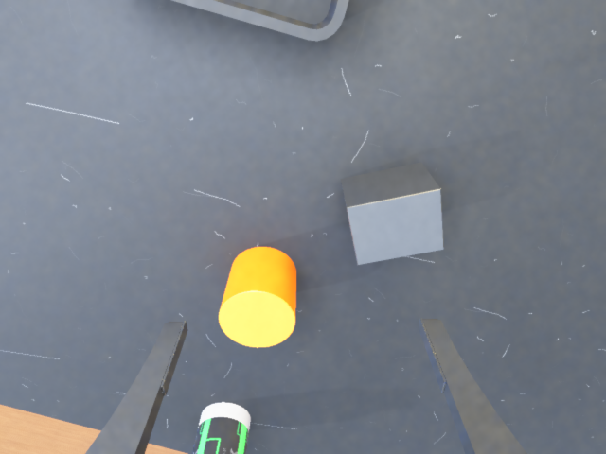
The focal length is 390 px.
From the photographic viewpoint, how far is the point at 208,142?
0.808 feet

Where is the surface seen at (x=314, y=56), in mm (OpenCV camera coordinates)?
(7, -98, 220)

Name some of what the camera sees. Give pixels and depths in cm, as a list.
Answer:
- block (394, 213): 22.4 cm
- cylinder (259, 298): 24.5 cm

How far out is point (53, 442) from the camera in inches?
65.08

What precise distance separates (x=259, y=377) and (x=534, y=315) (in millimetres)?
246

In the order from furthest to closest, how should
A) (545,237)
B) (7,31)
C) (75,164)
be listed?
(545,237), (75,164), (7,31)

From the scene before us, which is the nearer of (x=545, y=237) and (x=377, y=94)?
(x=377, y=94)

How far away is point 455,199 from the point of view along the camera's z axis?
26.6cm

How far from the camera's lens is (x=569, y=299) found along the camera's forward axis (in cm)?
31.2

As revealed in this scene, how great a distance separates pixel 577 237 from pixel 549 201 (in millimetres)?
42

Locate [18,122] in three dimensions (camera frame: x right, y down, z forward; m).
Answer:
(-0.177, -0.065, 0.240)

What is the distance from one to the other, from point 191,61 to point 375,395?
330 millimetres

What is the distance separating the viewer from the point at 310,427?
0.40 m

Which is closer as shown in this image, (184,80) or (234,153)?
(184,80)

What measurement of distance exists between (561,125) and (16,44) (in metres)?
0.33

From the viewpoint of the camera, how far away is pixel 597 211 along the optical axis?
271mm

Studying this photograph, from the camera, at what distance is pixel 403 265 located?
29.5 cm

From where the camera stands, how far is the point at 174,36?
0.21 metres
